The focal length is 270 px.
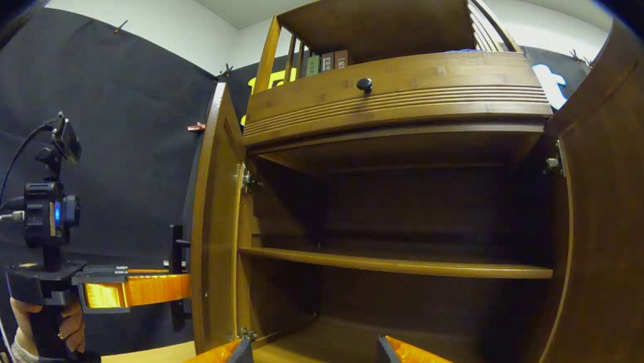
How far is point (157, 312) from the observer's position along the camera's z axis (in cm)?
74.7

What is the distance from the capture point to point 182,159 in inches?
43.04

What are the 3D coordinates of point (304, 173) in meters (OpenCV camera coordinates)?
(-0.049, -0.025, 0.732)

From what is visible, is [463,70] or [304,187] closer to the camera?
[463,70]

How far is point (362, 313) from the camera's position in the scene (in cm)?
67.0

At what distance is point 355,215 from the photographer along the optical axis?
744mm

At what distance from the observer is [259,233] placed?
553mm

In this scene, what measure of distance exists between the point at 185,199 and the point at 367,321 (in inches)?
36.46

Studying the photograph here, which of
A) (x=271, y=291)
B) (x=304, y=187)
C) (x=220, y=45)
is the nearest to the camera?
(x=271, y=291)

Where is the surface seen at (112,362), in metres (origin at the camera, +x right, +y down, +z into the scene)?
(-0.591, 0.534, 0.386)

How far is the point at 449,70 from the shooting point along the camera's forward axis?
1.188ft

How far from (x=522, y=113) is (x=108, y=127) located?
118.5 cm

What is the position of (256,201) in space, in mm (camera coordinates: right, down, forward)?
(-142, 48, 559)

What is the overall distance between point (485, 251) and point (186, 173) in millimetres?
1186

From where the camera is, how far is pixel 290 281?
2.050 feet

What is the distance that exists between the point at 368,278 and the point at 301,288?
194 millimetres

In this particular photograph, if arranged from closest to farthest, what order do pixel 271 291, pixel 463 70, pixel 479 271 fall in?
pixel 479 271
pixel 463 70
pixel 271 291

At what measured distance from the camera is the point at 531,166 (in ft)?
1.161

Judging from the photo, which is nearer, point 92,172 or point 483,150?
point 483,150

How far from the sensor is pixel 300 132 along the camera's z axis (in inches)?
18.48

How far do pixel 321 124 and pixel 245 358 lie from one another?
40.6 cm

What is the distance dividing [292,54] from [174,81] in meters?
0.696

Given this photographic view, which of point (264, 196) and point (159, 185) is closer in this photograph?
point (264, 196)
